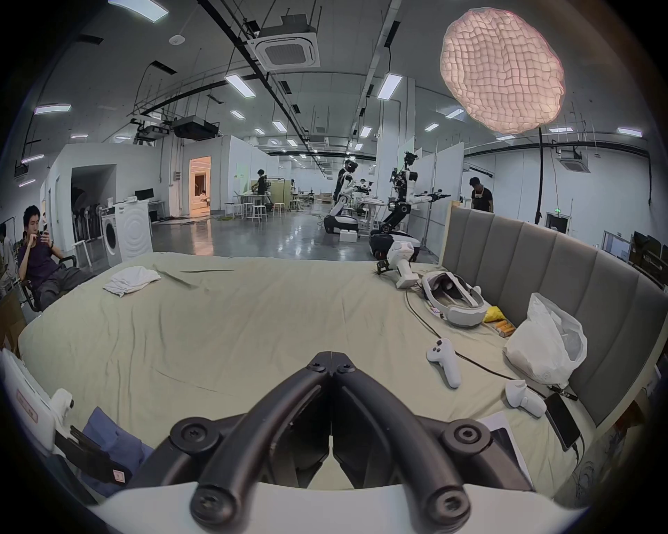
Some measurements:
How far is the headset near (x=452, y=298) from point (x=258, y=109)? Spell it out.
Answer: twenty-six feet
From where this photo was taken, how far away is the headset near (x=452, y=298)? Spell it out.
Answer: two feet
Can you tell me which is farther away, point (x=312, y=291) or point (x=442, y=357)?
Answer: point (x=312, y=291)
